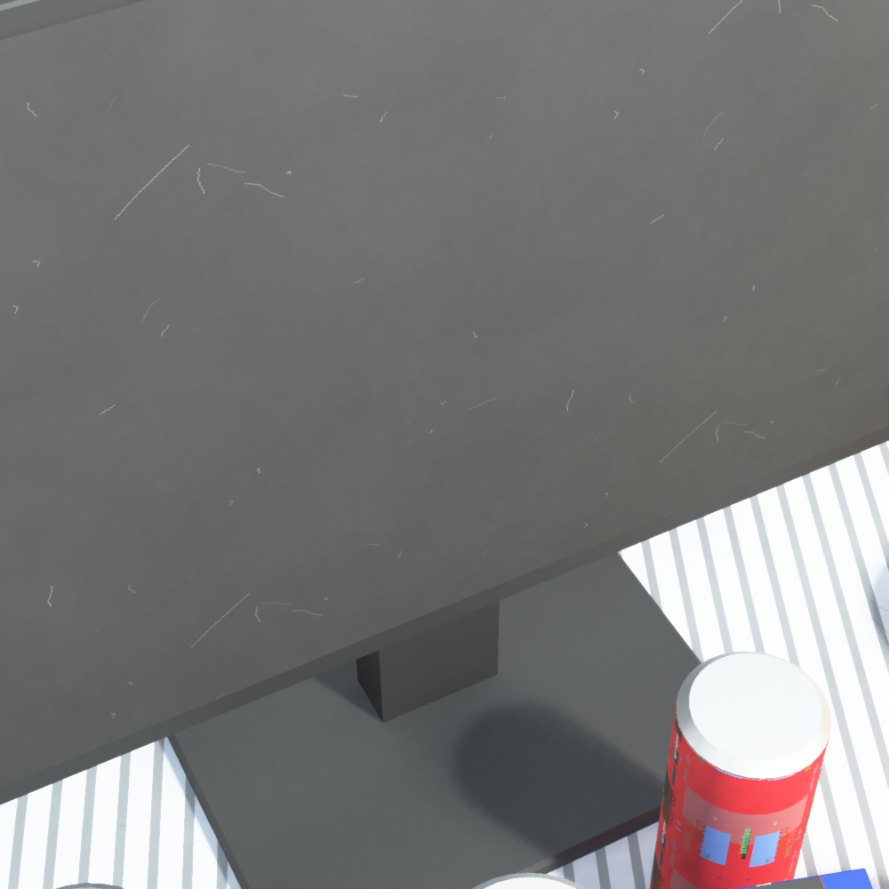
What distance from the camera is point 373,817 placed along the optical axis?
2.415 ft

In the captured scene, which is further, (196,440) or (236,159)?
(196,440)

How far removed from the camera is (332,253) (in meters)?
0.561

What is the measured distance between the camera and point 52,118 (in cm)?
48.2

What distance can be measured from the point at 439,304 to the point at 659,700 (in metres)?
0.252

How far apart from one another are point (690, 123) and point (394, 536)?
7.32 inches

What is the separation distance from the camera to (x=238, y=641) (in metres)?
0.668

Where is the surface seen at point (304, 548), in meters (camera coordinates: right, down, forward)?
(-0.050, 0.037, 0.650)

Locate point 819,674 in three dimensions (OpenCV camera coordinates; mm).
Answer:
(164, 101, 796)

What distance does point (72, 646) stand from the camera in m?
0.626

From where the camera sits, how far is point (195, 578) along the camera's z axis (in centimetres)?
63.3

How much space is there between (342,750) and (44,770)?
0.140 m

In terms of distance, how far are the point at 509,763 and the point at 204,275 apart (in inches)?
11.65

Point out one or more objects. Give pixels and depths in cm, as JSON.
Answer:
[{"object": "can", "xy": [740, 773], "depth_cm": 60.7}]

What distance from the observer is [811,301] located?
27.38 inches

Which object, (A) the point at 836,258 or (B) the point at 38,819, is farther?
(B) the point at 38,819

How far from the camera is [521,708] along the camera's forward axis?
772 mm

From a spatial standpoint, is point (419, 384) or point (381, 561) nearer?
point (419, 384)
